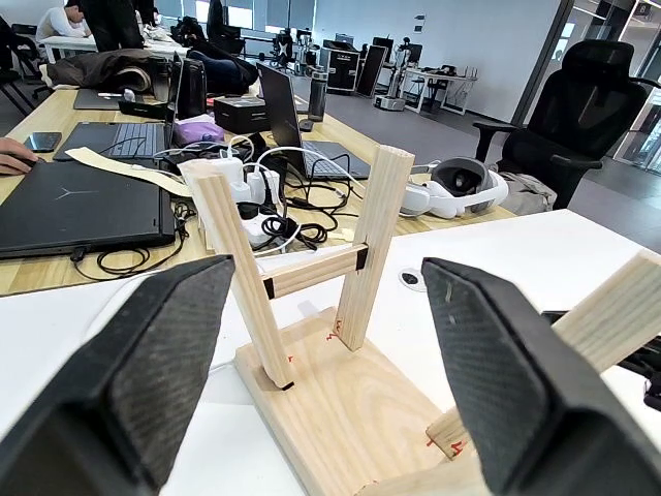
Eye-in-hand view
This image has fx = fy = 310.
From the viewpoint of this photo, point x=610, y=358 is 0.14 metres away.
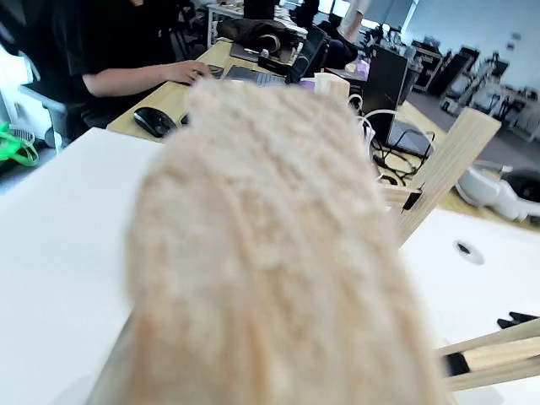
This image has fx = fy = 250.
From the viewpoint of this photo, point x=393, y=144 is 0.85 metres away.
